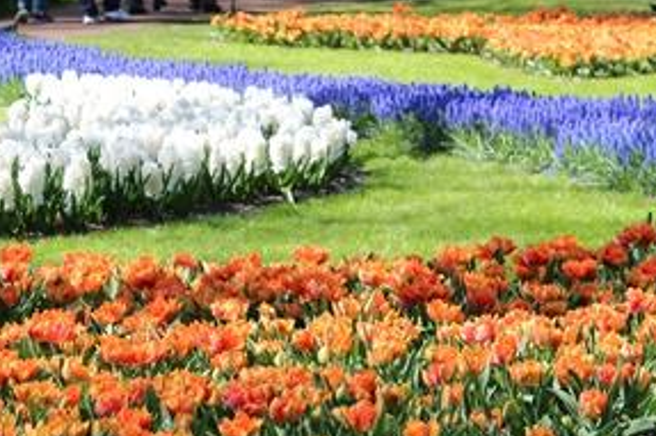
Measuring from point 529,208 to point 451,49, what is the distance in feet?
23.5

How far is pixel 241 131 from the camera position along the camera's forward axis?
36.5 ft

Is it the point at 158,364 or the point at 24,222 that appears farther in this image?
the point at 24,222

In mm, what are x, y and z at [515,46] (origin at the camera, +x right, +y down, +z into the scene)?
(1292, -1182, 16515)

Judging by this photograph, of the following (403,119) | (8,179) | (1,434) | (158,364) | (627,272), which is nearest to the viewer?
(1,434)

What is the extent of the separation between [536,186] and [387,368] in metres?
4.74

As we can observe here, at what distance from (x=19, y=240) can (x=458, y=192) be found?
7.26 ft

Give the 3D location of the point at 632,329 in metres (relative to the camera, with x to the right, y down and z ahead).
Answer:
(0.91, 0.34, 7.21)

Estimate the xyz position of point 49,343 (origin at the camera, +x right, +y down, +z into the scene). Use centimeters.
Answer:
(-81, 37, 695)

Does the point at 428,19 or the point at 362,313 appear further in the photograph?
the point at 428,19

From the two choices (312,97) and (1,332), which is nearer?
(1,332)

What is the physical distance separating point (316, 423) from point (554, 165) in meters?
5.81

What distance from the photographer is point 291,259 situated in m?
9.34

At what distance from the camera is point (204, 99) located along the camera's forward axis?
12448 mm

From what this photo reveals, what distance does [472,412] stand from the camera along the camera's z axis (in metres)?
6.15

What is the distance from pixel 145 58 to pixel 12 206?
6.16 metres

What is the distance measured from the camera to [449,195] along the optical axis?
1102 centimetres

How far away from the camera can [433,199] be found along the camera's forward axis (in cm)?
1090

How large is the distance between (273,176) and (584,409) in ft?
16.3

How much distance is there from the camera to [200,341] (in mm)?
6799

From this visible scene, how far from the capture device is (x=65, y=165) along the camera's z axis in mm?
10266

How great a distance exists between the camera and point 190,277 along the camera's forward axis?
802cm

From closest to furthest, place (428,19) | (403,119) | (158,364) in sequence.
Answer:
(158,364) → (403,119) → (428,19)
